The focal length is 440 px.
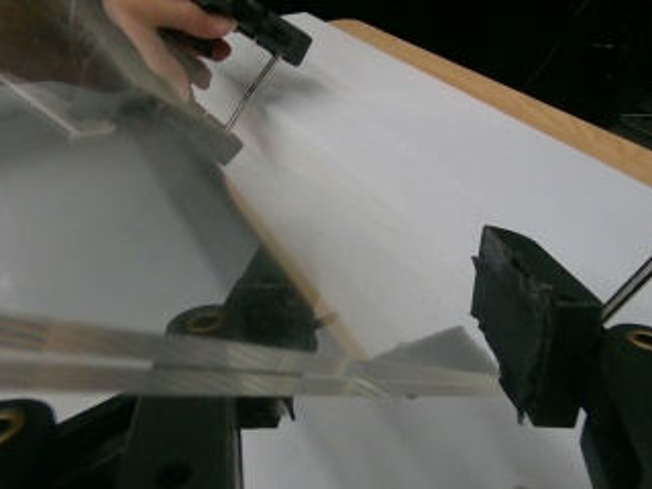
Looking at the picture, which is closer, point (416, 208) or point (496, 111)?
point (416, 208)

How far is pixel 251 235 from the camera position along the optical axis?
26.2 cm

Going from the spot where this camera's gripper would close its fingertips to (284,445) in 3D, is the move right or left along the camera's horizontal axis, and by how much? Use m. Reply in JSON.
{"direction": "left", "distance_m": 0.030}

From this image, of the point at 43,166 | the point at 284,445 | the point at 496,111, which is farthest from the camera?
the point at 496,111

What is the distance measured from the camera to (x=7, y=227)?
272mm

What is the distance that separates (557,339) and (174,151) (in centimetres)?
31.1

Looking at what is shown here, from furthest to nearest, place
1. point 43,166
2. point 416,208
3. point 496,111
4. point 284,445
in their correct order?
1. point 496,111
2. point 43,166
3. point 416,208
4. point 284,445

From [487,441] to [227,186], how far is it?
21.7cm

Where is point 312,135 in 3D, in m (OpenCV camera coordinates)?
(-0.010, -0.085, 0.346)

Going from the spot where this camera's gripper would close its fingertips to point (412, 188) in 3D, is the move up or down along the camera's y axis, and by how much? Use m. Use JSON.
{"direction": "up", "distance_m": 0.046}

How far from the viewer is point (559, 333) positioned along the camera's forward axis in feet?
0.235

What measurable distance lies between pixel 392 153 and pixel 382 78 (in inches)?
5.39

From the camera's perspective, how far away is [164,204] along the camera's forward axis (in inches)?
11.24

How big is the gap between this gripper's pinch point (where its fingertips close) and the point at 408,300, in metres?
0.116

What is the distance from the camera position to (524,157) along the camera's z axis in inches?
12.45

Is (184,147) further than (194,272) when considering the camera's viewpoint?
Yes

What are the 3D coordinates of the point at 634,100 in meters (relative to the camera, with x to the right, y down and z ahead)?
(1.170, -0.545, 1.610)

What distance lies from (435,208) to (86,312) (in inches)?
7.97

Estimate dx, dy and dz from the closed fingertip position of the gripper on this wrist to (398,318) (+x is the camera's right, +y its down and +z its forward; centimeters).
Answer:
(2.1, 2.8, 10.3)

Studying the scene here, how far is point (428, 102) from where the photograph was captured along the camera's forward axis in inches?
15.09

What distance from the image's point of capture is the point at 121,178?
30.8cm

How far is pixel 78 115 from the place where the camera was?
37.3cm

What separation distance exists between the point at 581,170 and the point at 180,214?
0.897 feet

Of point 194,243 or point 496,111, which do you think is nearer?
point 194,243

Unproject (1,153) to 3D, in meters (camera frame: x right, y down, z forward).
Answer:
(-0.237, -0.066, 0.332)

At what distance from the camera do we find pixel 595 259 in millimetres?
239

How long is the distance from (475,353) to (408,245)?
0.076m
